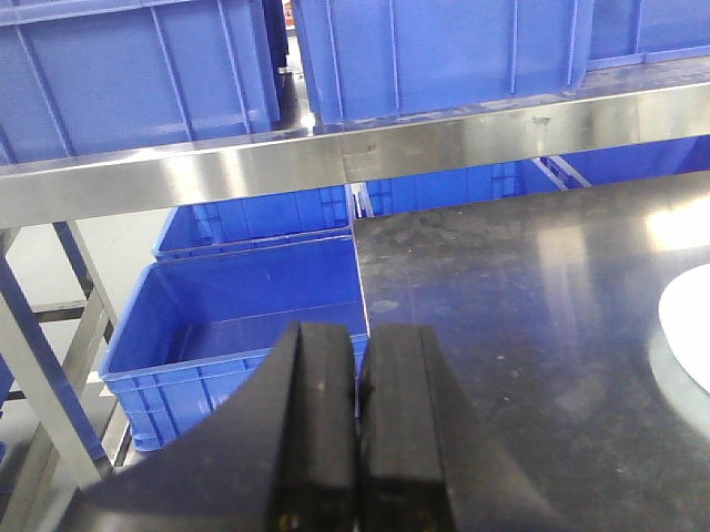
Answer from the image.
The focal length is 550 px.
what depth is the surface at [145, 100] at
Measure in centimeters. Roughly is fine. 59 cm
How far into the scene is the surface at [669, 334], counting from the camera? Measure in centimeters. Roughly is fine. 39 cm
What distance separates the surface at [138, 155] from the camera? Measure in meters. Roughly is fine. 0.59 m
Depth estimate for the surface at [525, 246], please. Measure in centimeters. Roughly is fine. 52 cm
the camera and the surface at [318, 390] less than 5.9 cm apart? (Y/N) N
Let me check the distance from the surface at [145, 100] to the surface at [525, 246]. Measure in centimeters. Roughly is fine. 42 cm
